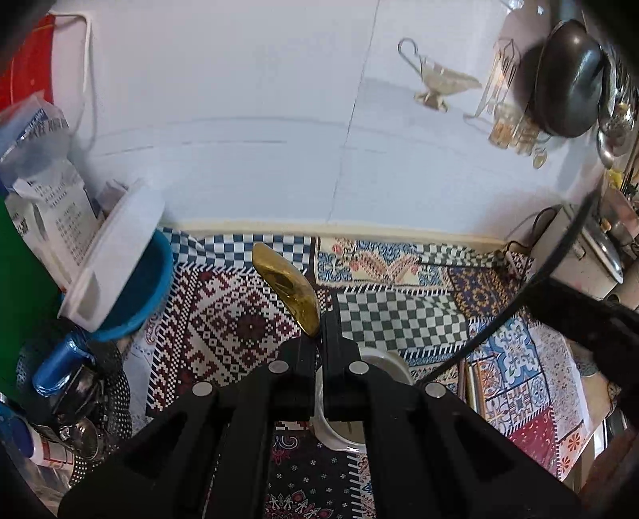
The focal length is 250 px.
Quick one: depth of point (161, 113)? Measure in meters. Answer in a sentence. -> It's 0.204m away.
What's the depth to point (310, 373)? Measure in meters. Answer in a sentence. -> Point (310, 373) sits about 0.076m away.
Say which is nearer to the lens: point (260, 91) or point (246, 305). Tell me briefly. -> Point (260, 91), it seems.
Give me the range from the camera to point (169, 290). Measure in meters. Tell me briefly. -> Estimated at 0.293m.
Quick one: depth of point (307, 428)? Measure in meters. Tell me briefly. -> Maybe 0.213m.
Quick sanity check: point (326, 124) more than 0.11m out from the camera? Answer yes or no. -> yes
